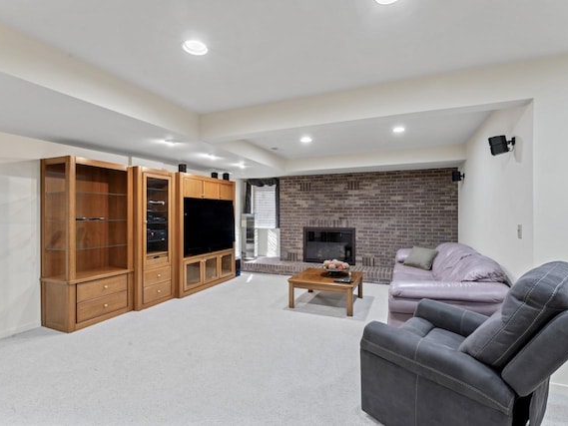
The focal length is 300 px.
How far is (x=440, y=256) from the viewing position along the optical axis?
4.32 metres

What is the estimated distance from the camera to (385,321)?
3.48m

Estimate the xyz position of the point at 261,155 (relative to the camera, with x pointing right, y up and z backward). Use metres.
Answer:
(-0.37, 0.96, -5.00)

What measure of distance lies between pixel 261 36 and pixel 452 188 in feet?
16.6

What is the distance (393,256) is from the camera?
6.08m

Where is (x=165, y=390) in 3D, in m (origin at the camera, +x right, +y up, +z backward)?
(-0.84, -1.27, -2.18)

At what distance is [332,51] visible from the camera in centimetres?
207

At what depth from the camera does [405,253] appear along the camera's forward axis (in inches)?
210

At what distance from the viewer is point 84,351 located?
2.80 meters

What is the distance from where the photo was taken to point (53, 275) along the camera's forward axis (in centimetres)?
356

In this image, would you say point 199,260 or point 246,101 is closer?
point 246,101

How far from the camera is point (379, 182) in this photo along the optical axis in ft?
20.3

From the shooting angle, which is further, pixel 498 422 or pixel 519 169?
pixel 519 169

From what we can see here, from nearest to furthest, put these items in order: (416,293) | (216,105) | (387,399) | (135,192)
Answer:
1. (387,399)
2. (416,293)
3. (216,105)
4. (135,192)

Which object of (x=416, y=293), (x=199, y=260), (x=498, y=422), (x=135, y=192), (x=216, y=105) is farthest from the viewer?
(x=199, y=260)

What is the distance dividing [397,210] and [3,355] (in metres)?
5.96

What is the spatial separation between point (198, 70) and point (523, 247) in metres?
2.89

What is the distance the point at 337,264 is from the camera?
4.15 meters

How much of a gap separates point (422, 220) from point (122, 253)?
5.19 m

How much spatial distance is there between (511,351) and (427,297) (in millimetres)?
1177

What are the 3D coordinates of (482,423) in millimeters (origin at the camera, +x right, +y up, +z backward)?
(911, -965, -1356)

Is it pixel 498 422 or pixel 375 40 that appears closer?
pixel 498 422

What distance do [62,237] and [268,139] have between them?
2789mm
